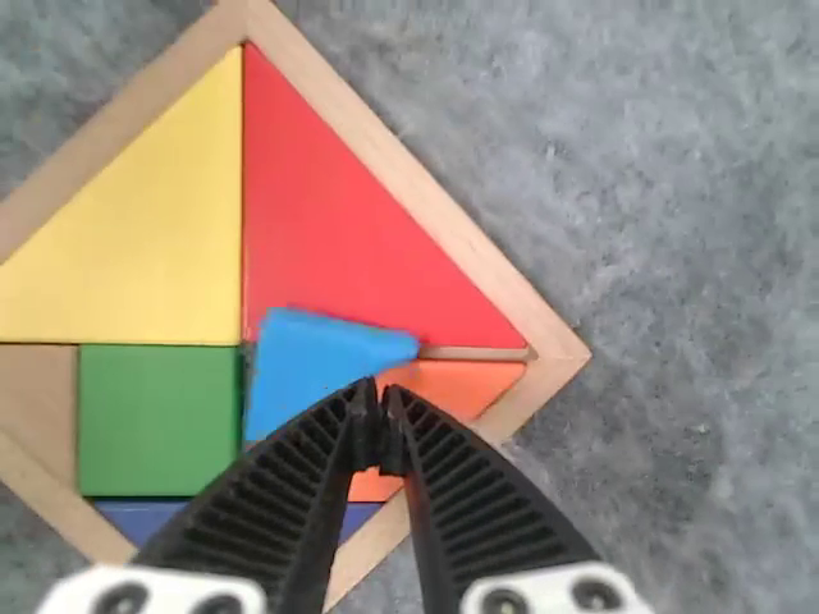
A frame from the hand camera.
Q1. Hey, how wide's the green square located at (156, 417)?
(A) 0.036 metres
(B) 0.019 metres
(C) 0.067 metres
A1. A

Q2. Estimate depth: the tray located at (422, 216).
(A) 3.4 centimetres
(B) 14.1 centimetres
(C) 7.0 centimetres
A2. B

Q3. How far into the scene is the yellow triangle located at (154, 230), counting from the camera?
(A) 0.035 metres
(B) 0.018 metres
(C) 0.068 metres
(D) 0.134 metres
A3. D

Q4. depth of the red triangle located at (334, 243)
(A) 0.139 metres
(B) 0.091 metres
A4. A

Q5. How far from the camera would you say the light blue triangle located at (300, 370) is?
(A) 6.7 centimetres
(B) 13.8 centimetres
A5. B

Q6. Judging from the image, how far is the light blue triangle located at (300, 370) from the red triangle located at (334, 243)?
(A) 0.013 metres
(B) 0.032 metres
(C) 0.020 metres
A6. B

